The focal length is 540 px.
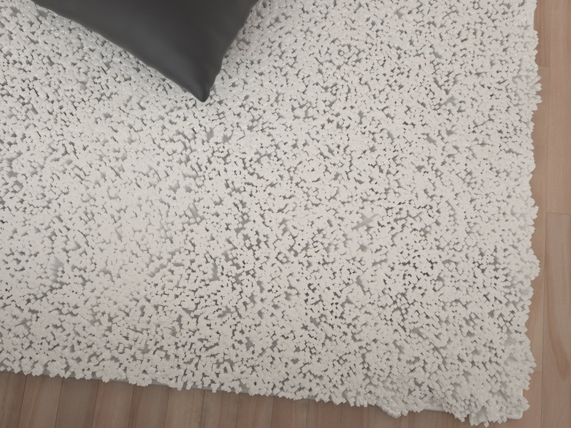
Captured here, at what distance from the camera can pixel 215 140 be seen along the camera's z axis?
139cm

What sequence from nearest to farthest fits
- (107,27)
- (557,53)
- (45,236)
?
(107,27) < (45,236) < (557,53)

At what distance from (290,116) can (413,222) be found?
42 cm

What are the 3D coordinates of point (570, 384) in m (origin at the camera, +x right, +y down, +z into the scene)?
(0.74, 0.44, 1.44)

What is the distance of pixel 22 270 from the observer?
136 cm

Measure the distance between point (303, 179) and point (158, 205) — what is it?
1.24 feet

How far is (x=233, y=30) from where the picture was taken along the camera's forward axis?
1273mm

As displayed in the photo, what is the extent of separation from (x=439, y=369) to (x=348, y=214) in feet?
1.47

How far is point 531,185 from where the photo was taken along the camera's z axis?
1.47m

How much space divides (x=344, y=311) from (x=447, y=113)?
59 cm

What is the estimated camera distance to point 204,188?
54.5 inches

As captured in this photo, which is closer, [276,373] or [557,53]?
[276,373]

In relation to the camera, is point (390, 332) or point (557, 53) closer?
point (390, 332)

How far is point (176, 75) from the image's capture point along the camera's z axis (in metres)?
1.28

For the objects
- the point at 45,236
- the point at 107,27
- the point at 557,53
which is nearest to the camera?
the point at 107,27

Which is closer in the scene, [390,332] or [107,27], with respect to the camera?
[107,27]

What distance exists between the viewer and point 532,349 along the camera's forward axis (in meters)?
1.44

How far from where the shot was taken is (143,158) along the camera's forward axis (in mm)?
1381

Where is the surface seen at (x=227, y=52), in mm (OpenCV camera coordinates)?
(-156, -429, 1401)

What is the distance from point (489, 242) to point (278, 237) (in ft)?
1.80

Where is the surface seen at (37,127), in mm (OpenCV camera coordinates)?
(-627, -218, 1360)

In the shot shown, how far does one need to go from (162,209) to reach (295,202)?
0.34 meters

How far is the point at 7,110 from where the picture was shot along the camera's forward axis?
1357 mm
